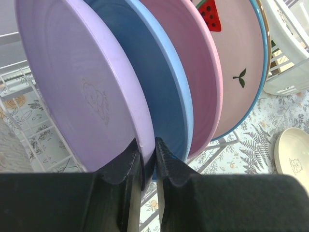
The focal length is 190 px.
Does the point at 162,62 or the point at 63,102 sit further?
the point at 63,102

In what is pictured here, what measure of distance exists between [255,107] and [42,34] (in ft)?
1.687

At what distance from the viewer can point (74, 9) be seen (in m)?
0.094

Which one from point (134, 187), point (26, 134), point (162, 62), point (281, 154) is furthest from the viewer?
point (281, 154)

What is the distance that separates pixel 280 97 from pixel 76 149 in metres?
0.601

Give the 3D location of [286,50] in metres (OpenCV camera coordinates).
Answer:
(0.284, -0.142, 0.392)

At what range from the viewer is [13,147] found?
192mm

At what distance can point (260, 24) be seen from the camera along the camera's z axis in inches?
6.02

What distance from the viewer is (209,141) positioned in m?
0.168

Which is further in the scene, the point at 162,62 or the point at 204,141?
the point at 204,141

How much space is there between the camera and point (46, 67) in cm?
21.4

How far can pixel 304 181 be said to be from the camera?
0.488 meters

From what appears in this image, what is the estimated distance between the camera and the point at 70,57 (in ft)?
0.587

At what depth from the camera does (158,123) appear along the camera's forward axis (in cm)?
15.1

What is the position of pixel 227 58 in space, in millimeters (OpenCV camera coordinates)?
(78, -60, 191)

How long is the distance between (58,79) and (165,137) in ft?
0.487

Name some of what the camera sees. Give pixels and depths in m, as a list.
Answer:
- blue plate (164, 96): 0.134 m
- pink plate (202, 72): 0.140 m
- purple plate (87, 96): 0.199 m

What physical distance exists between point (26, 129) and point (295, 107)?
0.714 m
